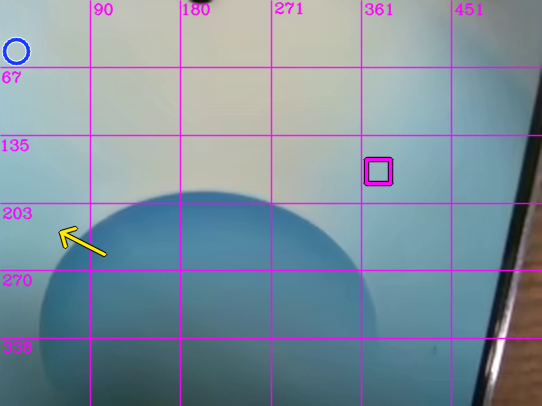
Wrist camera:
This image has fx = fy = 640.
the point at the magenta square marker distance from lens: 7.1 cm
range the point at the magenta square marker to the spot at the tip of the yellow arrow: 3.6 cm
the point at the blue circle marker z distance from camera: 6.3 cm
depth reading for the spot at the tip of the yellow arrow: 7.0 cm
